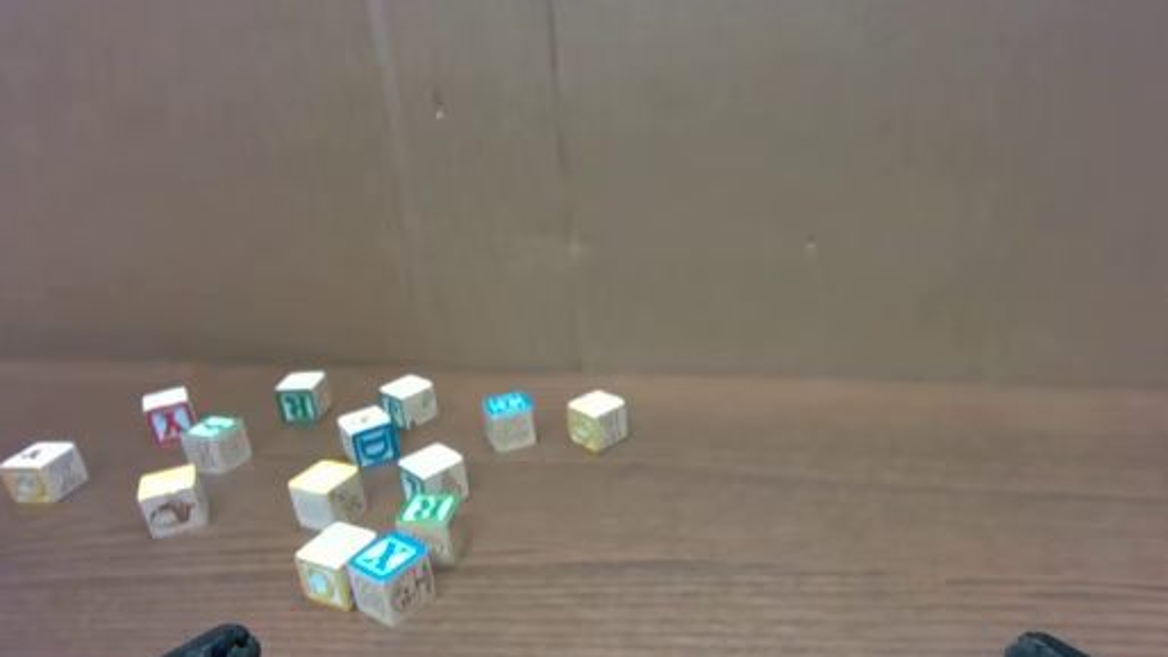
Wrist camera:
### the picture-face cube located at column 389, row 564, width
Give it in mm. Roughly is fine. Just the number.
43

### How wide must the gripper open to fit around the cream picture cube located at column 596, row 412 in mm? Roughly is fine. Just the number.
40

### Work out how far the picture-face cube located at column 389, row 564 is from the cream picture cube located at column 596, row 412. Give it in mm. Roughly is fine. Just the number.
188

